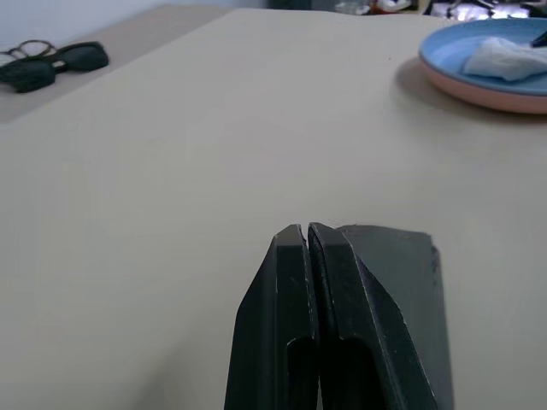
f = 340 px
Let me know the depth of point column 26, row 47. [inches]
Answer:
Somewhere near 20.7 inches.
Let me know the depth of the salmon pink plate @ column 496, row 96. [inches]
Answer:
Somewhere near 10.5 inches.
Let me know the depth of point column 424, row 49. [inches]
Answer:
Somewhere near 13.1 inches.
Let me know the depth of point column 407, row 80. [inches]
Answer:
Somewhere near 13.1 inches.
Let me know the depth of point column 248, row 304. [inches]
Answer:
Somewhere near 2.6 inches.
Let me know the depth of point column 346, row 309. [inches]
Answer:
Somewhere near 2.4 inches.
